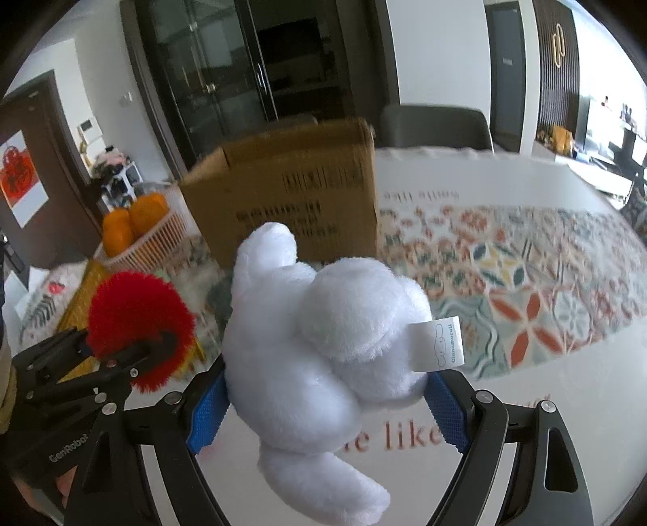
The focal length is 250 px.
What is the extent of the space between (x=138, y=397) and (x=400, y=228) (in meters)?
0.45

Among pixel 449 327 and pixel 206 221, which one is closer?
pixel 449 327

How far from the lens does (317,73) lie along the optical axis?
7.776 ft

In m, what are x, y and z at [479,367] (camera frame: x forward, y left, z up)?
(0.204, -0.152, -0.089)

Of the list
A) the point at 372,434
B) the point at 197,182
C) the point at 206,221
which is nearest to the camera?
the point at 372,434

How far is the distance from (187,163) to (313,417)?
1970mm

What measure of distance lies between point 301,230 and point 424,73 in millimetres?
1365

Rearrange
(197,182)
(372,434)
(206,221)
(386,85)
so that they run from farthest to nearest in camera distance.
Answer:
(386,85)
(206,221)
(197,182)
(372,434)

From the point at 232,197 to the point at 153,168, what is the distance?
70.30 inches

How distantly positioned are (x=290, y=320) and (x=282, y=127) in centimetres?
67.6

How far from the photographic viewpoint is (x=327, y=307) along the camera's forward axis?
0.238 ft

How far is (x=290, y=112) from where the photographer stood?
8.805 feet

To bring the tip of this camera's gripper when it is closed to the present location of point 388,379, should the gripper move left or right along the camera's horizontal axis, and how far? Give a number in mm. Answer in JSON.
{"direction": "right", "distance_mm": 19}

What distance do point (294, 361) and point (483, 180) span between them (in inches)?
21.61

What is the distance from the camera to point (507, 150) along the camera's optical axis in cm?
227.8

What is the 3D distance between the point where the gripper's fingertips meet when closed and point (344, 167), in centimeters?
17.8

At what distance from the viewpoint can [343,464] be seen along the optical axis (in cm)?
7.8

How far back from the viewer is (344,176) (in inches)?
9.32

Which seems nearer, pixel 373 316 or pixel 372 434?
pixel 373 316

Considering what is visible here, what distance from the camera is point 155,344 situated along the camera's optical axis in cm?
10.9

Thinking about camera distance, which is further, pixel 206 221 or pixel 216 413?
pixel 206 221

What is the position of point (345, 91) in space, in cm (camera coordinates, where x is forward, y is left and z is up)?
(125.6, -11.9, 119.0)

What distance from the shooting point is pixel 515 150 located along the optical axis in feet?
6.80

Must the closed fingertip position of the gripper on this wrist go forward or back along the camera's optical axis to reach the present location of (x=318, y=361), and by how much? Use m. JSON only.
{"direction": "back", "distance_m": 0.052}

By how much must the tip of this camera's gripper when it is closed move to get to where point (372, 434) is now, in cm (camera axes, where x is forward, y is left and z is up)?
(5.7, -3.9, -10.1)

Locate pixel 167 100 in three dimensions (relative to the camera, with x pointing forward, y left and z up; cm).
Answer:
(109.8, 108.7, 121.2)

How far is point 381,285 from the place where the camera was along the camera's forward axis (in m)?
0.07
